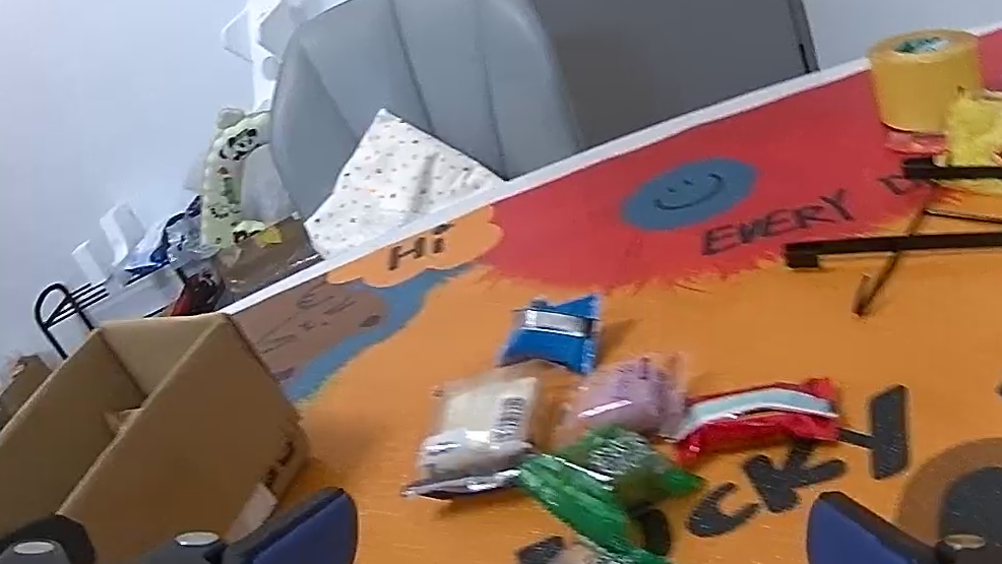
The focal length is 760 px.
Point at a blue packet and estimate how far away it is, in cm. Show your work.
Location: (553, 332)
Edge pixels: (512, 326), (597, 336)
Size in pixels = sqrt((597 - 512)^2 + (336 - 326)^2) = 86 px
Real size ≈ 4.5 cm
Distance = focal length * real size / size in pixels = 760 * 4.5 / 86 = 39.8 cm
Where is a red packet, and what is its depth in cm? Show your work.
Location: (759, 421)
Edge pixels: (678, 432), (837, 408)
Size in pixels = sqrt((837 - 678)^2 + (432 - 408)^2) = 161 px
Real size ≈ 6.8 cm
Distance = focal length * real size / size in pixels = 760 * 6.8 / 161 = 32.1 cm
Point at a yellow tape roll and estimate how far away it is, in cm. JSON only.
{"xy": [922, 78], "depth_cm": 44.8}
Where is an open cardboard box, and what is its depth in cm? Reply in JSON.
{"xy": [190, 419], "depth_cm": 34.2}
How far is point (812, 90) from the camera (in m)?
0.592
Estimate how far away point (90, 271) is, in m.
1.865
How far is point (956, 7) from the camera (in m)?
1.096
